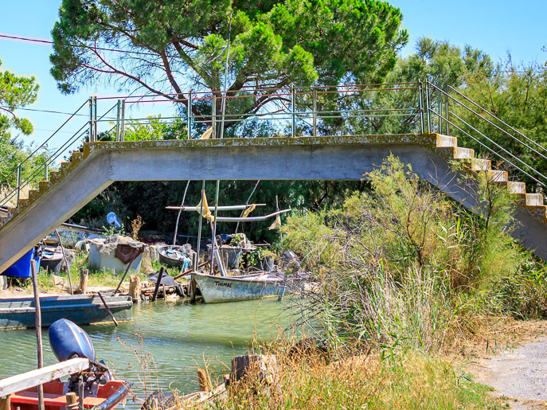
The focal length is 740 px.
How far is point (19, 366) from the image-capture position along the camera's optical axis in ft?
49.2

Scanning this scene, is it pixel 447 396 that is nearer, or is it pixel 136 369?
pixel 447 396

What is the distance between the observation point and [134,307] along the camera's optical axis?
2438cm

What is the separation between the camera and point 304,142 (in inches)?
687

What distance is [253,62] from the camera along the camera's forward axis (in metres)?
30.6

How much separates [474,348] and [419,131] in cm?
581

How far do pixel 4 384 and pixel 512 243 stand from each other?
37.6ft

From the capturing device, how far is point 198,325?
21810 mm

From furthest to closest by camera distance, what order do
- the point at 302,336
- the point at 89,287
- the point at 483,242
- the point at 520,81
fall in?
the point at 89,287, the point at 520,81, the point at 483,242, the point at 302,336

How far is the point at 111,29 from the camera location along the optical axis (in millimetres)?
32228

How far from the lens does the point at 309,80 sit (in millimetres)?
31053

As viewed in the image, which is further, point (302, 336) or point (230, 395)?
point (302, 336)

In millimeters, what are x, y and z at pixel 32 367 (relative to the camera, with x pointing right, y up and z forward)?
(-4988, -3380, 14979)

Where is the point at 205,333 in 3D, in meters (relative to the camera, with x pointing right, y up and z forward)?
(-1.87, -3.49, 20.22)

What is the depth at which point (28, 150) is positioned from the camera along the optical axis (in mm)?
36160

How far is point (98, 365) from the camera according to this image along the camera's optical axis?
10163mm

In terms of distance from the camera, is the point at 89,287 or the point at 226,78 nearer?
the point at 89,287

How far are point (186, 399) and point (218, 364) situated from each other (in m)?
7.36

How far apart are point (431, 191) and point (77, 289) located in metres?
12.3

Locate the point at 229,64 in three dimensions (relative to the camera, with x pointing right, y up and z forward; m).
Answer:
(-1.81, 5.79, 30.41)

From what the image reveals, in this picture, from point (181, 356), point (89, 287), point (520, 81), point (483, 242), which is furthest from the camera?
point (89, 287)

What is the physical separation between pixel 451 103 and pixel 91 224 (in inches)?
808

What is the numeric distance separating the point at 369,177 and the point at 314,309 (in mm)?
4263
